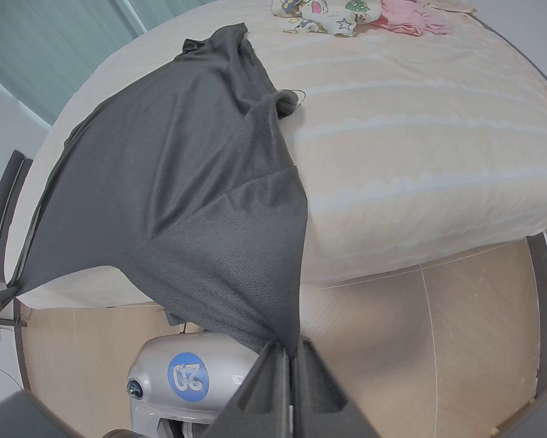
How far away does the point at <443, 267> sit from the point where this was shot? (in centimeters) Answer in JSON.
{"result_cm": 45.6}

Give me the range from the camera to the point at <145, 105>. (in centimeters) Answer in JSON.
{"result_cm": 28.3}

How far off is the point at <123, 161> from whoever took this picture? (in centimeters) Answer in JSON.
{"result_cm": 23.4}

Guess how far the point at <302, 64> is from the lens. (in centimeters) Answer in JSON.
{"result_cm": 24.4}

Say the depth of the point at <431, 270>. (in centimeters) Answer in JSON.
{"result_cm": 46.5}

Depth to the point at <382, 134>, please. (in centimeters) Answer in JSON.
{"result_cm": 17.1}

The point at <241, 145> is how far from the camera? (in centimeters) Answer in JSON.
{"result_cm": 17.0}

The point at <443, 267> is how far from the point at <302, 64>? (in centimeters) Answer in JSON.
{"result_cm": 65.1}

